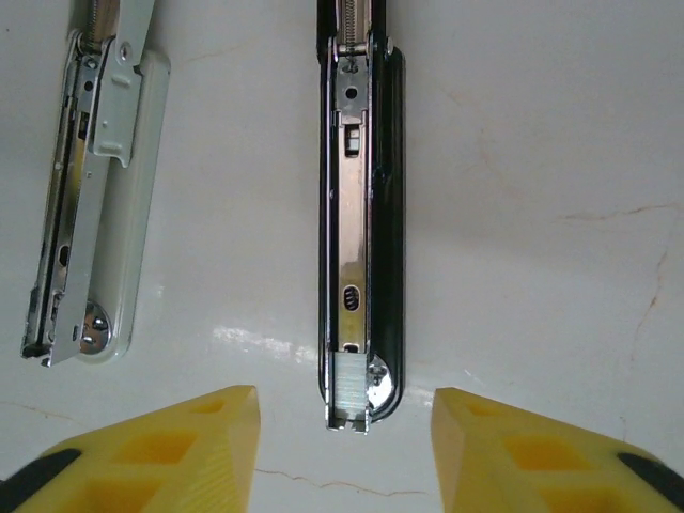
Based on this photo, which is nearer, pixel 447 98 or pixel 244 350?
pixel 447 98

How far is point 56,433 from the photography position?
231 mm

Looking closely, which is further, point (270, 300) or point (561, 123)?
point (270, 300)

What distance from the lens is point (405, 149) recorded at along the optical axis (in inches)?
6.54

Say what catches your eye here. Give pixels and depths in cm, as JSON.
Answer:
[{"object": "dull-grey staple strip", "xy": [346, 387], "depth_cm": 15.6}, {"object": "long black stapler", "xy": [361, 214], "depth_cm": 14.6}, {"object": "pale stapler", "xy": [139, 214], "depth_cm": 19.7}, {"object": "white tabletop", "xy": [534, 160], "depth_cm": 15.6}]

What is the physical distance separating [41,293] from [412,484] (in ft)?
0.593

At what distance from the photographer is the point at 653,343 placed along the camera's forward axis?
155mm

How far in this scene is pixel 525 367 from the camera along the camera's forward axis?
16.7 cm

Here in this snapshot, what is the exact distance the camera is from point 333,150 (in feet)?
0.476

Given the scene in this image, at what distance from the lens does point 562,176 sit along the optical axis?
155 millimetres

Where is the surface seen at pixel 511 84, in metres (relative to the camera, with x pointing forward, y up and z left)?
(0.154, 0.063, -0.063)

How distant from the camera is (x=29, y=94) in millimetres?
203

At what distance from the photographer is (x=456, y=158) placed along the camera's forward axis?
0.533 ft

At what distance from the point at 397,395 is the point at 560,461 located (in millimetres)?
105

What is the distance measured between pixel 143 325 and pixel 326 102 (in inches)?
5.58

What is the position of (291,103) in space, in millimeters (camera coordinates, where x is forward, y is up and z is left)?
(174, 64, 20)

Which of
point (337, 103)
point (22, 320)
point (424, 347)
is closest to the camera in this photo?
point (337, 103)

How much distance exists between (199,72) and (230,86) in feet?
0.053
